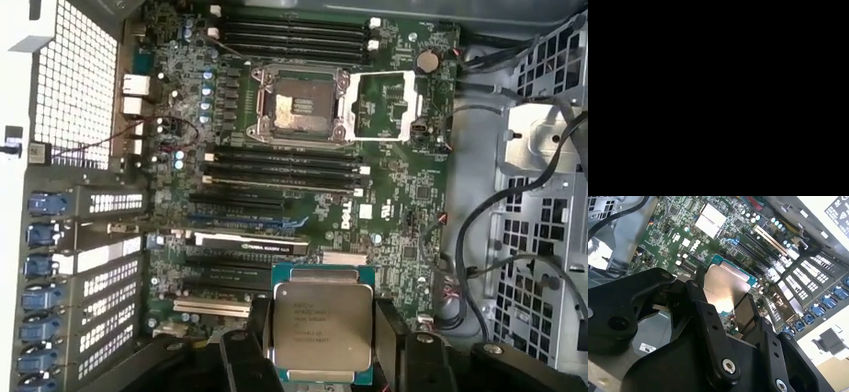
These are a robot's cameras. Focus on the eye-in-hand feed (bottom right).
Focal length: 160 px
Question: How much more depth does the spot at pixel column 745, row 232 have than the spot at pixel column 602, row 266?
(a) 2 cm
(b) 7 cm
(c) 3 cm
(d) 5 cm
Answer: (d) 5 cm

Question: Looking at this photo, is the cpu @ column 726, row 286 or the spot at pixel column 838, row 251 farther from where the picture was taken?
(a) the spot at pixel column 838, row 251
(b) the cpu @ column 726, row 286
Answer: (a) the spot at pixel column 838, row 251

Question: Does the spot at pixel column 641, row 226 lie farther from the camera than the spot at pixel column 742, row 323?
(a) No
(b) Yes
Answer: (b) Yes

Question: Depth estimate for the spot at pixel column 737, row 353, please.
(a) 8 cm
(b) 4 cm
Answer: (a) 8 cm

